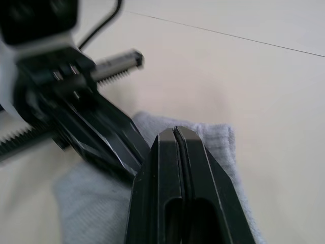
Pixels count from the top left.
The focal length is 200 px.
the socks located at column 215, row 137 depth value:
9.8 centimeters.
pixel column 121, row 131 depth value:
10.2 centimeters.
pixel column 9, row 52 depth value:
10.9 centimeters.
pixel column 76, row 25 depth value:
11.8 centimeters.
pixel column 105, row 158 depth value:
9.5 centimeters.
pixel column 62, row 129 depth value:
11.2 centimeters.
